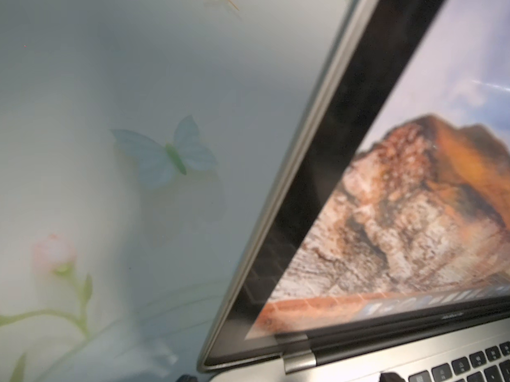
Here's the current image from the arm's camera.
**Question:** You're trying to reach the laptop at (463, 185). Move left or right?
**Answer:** right

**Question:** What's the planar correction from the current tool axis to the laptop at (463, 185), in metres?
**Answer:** right 0.046, up 0.064

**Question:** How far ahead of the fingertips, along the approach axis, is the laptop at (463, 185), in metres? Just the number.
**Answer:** 0.006

